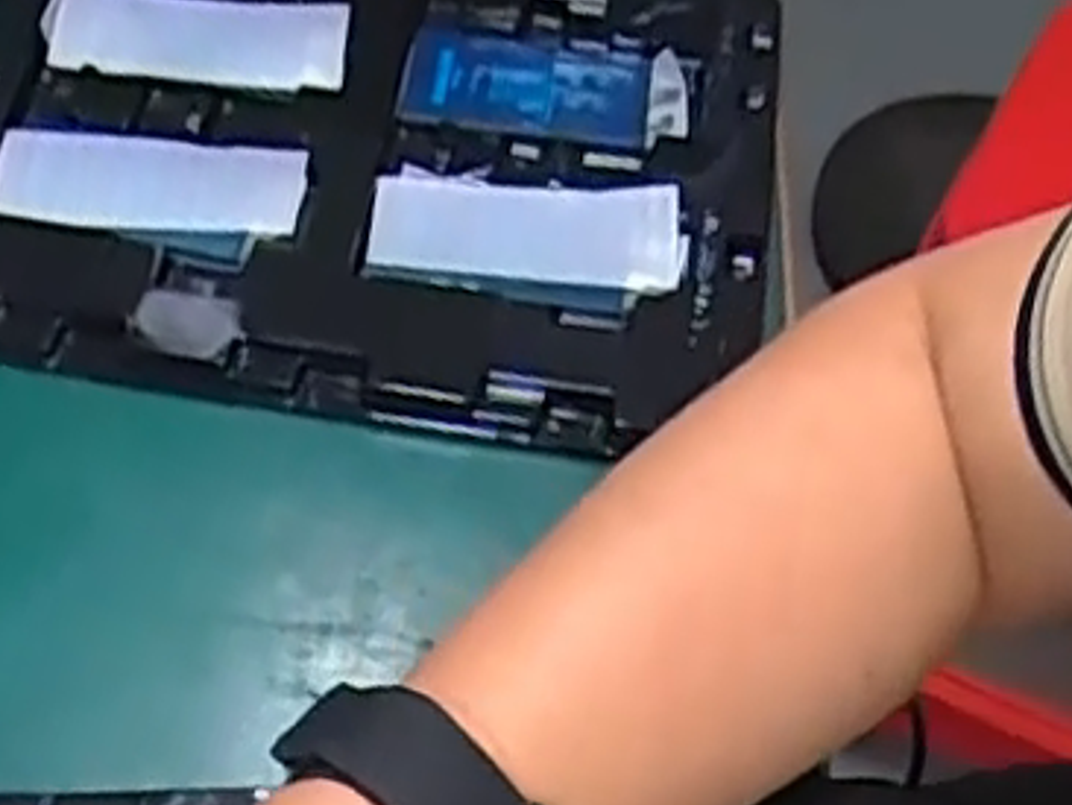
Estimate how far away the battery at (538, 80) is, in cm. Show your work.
Opposite edges: (404, 72), (648, 104)
Actual size ≈ 8.6 cm
Apparent size = √((648 - 404)² + (104 - 72)²) = 246 px
Focal length ≈ 1670 px
Distance = focal length · actual size / apparent size = 1670 · 8.6 / 246 = 58.4 cm
